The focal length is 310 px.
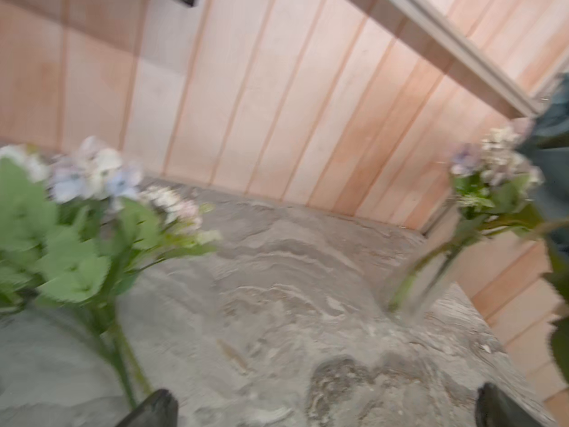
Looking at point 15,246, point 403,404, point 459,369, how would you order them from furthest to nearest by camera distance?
1. point 459,369
2. point 403,404
3. point 15,246

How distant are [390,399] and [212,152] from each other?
452mm

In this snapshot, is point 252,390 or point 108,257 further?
point 252,390

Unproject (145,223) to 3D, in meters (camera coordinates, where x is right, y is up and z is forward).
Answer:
(-0.123, -0.009, 0.296)

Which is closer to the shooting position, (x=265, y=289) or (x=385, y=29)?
(x=265, y=289)

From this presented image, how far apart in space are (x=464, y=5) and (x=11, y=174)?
0.64 meters

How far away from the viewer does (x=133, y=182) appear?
30.5 cm

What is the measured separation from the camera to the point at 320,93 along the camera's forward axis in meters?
0.54

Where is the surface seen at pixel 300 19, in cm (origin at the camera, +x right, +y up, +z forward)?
(2.7, 26.5, 46.2)

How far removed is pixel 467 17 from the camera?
515 millimetres

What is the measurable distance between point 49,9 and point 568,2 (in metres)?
0.83

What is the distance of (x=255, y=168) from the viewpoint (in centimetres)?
59.2

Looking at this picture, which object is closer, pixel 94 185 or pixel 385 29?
pixel 94 185

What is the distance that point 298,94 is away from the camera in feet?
1.74

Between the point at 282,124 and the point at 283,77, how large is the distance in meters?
0.07

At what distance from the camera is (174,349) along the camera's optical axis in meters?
0.33

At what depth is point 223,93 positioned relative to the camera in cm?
49.8

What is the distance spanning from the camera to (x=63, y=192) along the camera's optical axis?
278 mm

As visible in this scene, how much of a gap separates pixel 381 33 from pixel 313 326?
450 millimetres

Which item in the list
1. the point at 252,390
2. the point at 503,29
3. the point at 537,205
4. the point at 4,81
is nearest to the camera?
the point at 537,205

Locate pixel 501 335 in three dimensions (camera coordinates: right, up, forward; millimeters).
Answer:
(519, -273, 654)

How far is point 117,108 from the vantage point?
0.47 meters

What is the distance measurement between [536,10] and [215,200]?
0.67 meters
